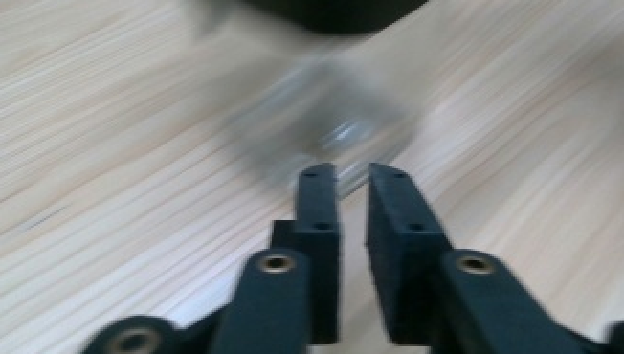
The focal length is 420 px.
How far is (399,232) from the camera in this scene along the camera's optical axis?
0.262 feet

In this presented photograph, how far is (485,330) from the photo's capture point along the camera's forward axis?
0.057 meters

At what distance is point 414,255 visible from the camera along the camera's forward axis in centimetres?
7.9

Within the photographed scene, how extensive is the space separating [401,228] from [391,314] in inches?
0.72

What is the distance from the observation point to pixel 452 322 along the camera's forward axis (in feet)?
0.218

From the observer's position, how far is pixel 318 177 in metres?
0.114

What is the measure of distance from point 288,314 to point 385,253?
0.115ft

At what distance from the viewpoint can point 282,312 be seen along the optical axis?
0.201 ft

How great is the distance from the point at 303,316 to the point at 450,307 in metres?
0.025

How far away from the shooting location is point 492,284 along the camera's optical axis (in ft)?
0.221

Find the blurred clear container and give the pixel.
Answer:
(326, 113)

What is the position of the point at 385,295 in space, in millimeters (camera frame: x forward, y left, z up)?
(89, -16, -25)

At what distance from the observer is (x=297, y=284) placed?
0.068m

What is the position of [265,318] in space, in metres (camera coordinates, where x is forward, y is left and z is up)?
(0.060, 0.007, -0.020)
